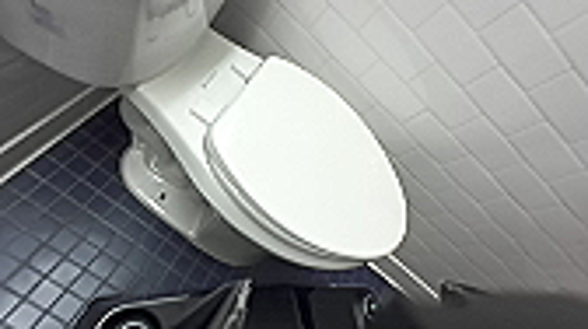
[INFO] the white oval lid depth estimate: 56 cm
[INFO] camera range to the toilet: 50 cm
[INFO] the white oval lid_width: 40 cm
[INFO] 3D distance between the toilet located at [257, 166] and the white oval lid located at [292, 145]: 9 cm
